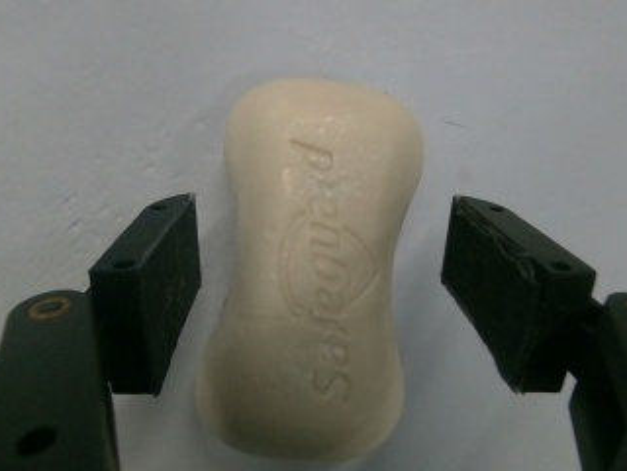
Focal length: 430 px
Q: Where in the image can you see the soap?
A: column 312, row 285
